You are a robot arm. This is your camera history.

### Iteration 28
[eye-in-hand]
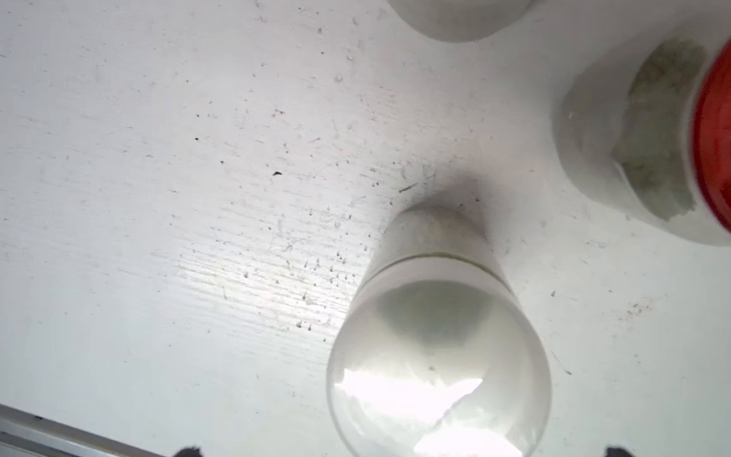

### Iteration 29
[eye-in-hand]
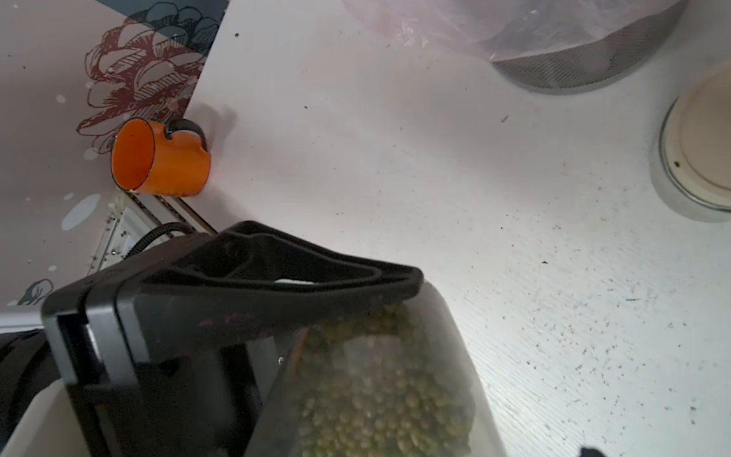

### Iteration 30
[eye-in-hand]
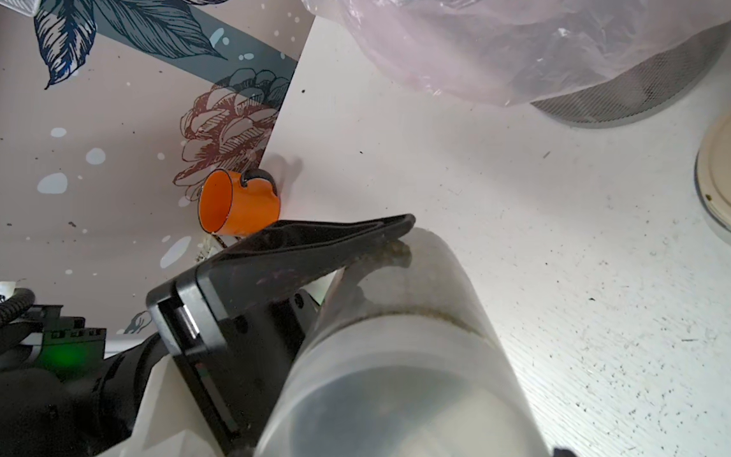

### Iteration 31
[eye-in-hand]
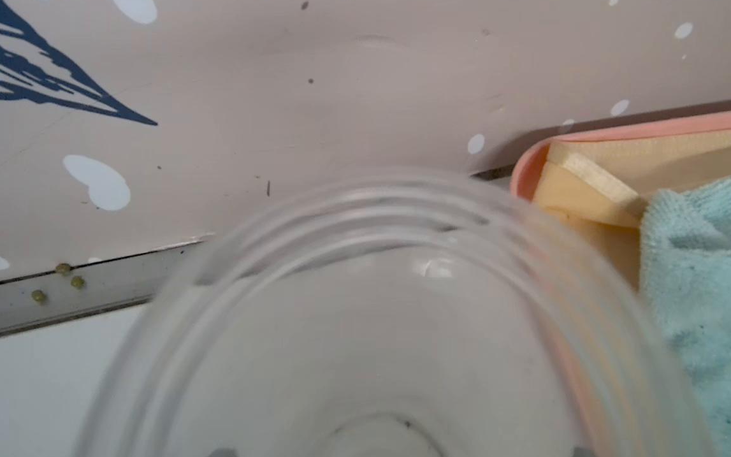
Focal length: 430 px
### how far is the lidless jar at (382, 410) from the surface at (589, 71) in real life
Around 166 mm.

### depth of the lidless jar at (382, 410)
Around 157 mm.

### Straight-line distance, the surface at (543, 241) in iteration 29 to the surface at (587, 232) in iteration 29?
Around 37 mm.

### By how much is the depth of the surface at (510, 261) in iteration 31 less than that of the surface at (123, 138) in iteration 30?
467 mm.

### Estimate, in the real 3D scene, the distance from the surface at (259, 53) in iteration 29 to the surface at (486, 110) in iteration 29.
Around 324 mm.

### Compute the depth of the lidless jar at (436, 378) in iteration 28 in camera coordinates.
Around 115 mm.

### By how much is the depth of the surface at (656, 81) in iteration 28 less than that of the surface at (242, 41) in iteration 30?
564 mm.

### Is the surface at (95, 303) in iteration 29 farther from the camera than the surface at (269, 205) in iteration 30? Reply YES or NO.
NO.

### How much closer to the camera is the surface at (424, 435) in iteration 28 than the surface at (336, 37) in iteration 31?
38 mm.

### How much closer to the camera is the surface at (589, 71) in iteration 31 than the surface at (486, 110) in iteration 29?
227 mm.

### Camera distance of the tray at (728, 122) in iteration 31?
Around 194 mm.

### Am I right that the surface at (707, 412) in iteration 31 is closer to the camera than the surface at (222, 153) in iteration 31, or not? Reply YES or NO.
YES.

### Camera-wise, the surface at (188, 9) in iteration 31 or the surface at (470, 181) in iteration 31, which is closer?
The surface at (188, 9) in iteration 31.

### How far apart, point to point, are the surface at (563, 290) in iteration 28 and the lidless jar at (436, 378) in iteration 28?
Around 156 mm.

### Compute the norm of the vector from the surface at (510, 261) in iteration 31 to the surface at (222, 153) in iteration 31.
Around 128 mm.

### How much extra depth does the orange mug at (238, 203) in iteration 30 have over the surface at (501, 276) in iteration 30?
Around 183 mm.

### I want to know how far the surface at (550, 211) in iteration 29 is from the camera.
Around 382 mm.

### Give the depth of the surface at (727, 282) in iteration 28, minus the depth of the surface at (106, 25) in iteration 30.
-351 mm.

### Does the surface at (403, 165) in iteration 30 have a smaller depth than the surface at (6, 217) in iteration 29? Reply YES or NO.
YES.

